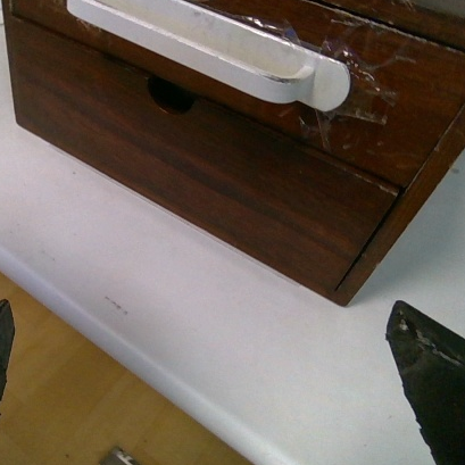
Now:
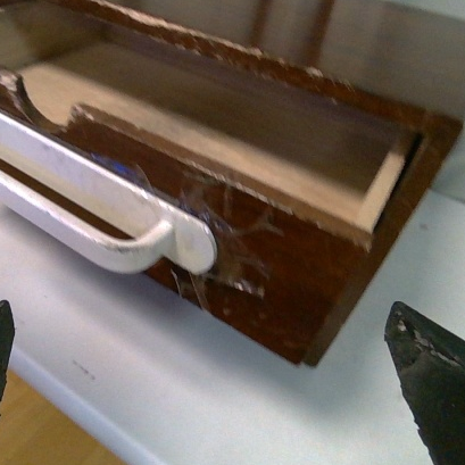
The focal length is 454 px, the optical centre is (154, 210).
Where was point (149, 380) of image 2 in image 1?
[180, 315]
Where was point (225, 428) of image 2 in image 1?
[256, 361]
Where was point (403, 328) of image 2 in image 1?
on the gripper
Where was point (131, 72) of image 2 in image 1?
hidden
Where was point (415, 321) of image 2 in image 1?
on the gripper
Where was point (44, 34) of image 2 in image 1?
out of view
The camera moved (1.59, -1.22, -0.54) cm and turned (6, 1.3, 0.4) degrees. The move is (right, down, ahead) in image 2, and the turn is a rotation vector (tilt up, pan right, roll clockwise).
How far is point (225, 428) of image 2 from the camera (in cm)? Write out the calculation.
Same point in image 1: (256, 361)
Lens distortion: small
Corrected for the turn = (256, 361) rotated by (-6, -1.3, -0.4) degrees = (250, 414)
Disparity in x = 250 - 225 = 25 px
Pixels from centre = 250 - 154 = 96 px
Depth = (focal length * move right - pixels from centre * move ahead) / disparity = (454 * 1.59 - 96 * (-0.54)) / 25 = (721.86 - (-51.84)) / 25 = 773.7 / 25 = 30.9 cm
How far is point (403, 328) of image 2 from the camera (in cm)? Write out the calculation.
Same point in image 1: it moves with the camera, so can't triangulate
Estimated depth: about 9.3 cm
